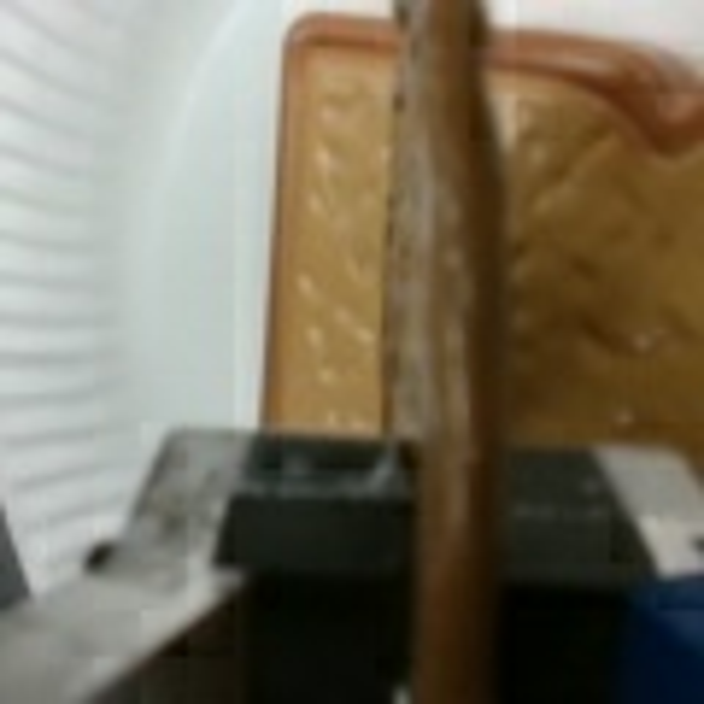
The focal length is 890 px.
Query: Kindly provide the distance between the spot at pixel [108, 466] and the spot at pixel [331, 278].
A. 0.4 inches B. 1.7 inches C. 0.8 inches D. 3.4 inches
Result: D
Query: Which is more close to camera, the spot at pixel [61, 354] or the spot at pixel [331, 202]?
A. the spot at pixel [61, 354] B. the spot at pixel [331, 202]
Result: B
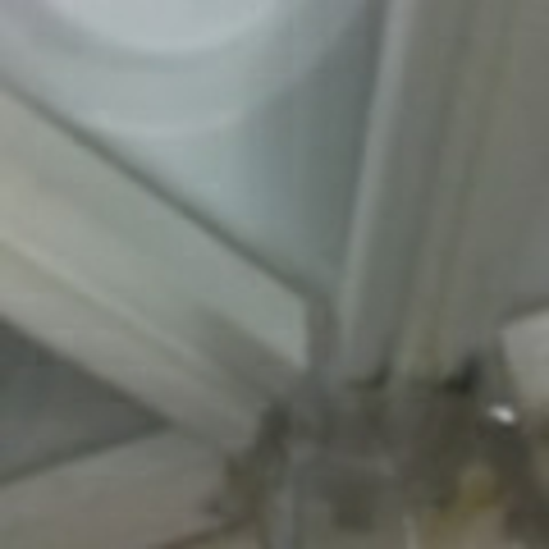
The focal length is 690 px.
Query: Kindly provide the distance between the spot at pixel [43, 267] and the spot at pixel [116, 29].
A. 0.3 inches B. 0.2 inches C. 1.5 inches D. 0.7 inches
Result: D
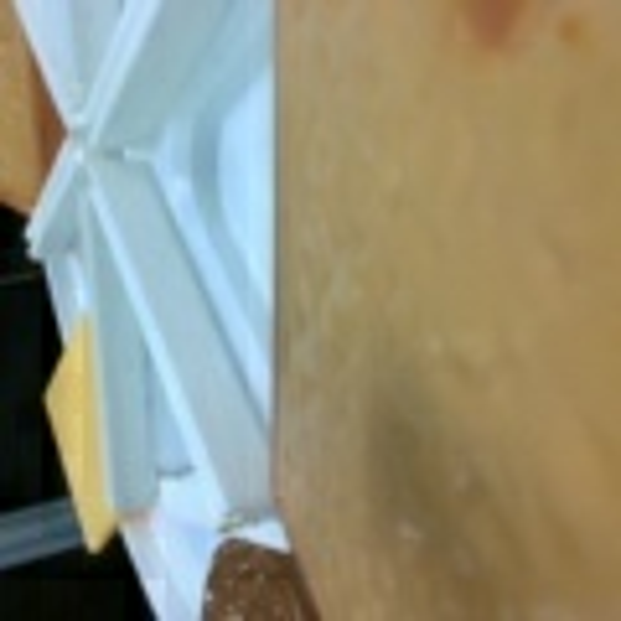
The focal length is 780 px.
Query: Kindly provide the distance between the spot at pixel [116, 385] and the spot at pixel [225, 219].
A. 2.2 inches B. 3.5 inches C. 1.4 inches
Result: A
